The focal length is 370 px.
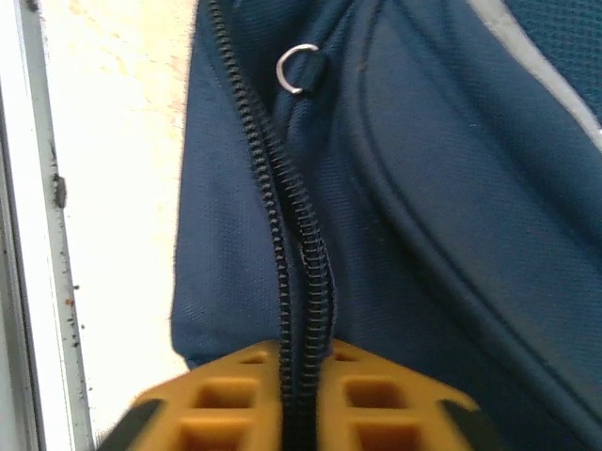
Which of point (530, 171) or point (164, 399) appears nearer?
point (164, 399)

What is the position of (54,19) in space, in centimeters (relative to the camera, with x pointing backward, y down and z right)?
(-11.8, -6.7, -8.1)

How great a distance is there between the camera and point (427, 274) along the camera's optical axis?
102 millimetres

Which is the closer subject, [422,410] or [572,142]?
[422,410]

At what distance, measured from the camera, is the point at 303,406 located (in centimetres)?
7.3

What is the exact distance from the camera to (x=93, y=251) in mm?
119

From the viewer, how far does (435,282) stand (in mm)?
102

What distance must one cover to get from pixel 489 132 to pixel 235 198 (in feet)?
0.234

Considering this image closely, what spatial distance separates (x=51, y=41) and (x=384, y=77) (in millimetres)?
107

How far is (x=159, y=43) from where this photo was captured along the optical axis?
12.3 centimetres

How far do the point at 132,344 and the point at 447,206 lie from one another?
107mm

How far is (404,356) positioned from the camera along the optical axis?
104 millimetres

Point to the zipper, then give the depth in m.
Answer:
(292, 235), 0.088 m

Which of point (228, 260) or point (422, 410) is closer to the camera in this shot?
point (422, 410)

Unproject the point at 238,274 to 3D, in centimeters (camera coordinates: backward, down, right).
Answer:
(-9.9, 1.4, -1.7)

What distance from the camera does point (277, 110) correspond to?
0.108 metres

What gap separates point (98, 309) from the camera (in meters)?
0.119

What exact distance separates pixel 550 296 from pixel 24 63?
0.171 metres
